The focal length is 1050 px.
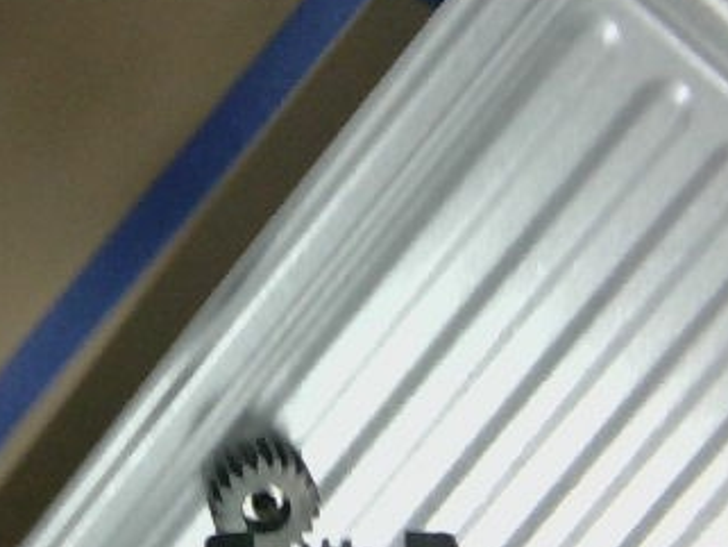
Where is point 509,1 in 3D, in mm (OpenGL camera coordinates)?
(28, 53, -205)

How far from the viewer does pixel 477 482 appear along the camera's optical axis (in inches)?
8.86

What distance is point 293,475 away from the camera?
0.687ft

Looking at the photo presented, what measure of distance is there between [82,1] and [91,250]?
0.05 meters

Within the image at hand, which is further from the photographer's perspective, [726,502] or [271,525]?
[726,502]

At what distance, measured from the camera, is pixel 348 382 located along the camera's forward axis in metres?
0.22

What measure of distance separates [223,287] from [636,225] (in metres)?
0.08

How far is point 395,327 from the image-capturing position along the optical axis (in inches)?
8.50

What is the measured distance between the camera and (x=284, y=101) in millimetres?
206

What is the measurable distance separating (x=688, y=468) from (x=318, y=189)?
99mm

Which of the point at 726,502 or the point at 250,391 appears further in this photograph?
the point at 726,502

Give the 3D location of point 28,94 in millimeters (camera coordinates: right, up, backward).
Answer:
(-65, 35, -197)

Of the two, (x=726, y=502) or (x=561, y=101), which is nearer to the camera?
(x=561, y=101)

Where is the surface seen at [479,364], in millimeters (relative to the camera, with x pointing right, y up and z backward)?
(23, -18, -220)

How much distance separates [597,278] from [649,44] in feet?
0.16

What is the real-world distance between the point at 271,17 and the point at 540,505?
0.12 metres

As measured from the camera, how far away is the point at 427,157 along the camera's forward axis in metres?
0.21

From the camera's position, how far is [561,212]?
0.22 meters

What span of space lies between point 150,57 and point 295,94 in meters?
0.03

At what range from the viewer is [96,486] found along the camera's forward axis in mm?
210

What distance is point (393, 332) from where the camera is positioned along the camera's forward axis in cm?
21.6
